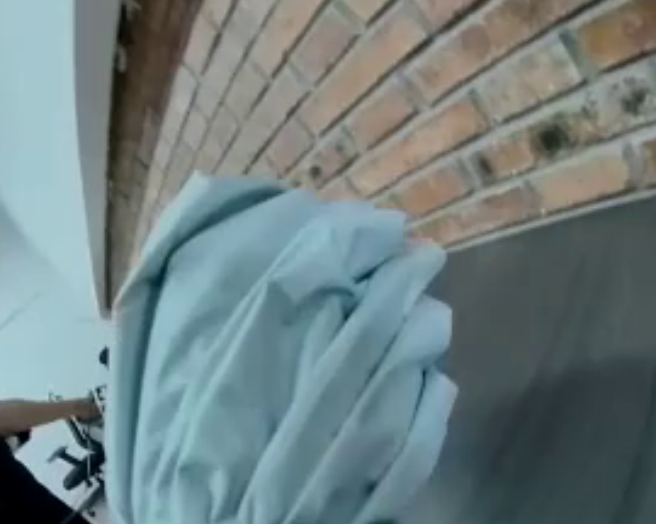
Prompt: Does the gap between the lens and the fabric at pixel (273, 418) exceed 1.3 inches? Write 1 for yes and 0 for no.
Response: 1

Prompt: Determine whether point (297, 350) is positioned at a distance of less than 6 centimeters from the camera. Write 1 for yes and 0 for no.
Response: 0

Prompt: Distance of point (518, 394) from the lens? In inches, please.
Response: 10.0 inches.

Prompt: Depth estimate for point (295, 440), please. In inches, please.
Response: 2.8 inches.

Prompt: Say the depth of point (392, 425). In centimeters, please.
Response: 8.0 centimeters.

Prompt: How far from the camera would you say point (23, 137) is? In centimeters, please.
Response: 110.5 centimeters.

